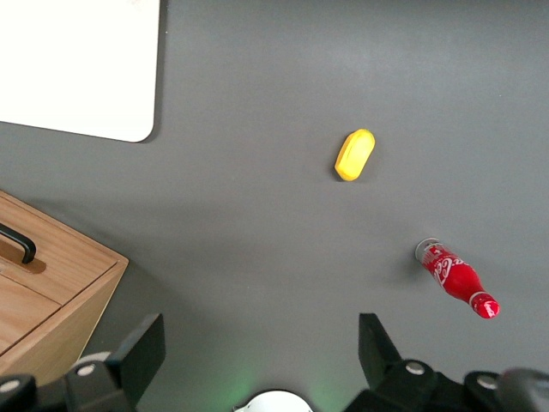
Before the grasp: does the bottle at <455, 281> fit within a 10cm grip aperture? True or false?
True.
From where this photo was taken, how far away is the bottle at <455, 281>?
0.463m.
